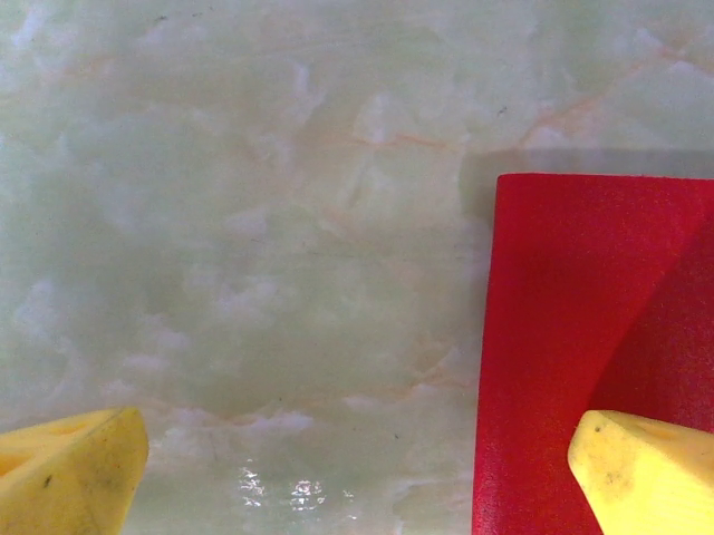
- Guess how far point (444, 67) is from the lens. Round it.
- The camera is 10 centimetres from point (444, 67).
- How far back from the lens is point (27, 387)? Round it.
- The camera is 11 centimetres from point (27, 387).
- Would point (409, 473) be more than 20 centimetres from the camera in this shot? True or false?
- false
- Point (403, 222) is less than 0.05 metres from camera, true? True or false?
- false
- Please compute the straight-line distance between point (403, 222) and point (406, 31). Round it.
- 5 centimetres
